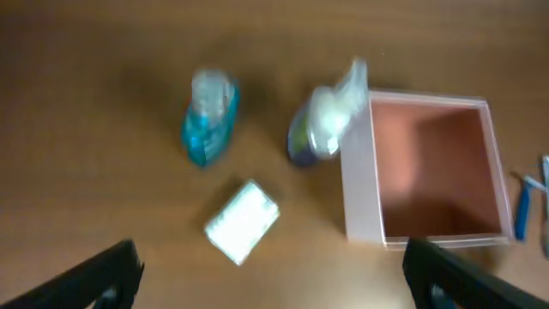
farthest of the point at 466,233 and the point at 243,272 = the point at 466,233
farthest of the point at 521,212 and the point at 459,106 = the point at 521,212
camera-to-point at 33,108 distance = 36.1 cm
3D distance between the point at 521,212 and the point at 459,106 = 25.3 cm
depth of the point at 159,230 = 35.8 cm
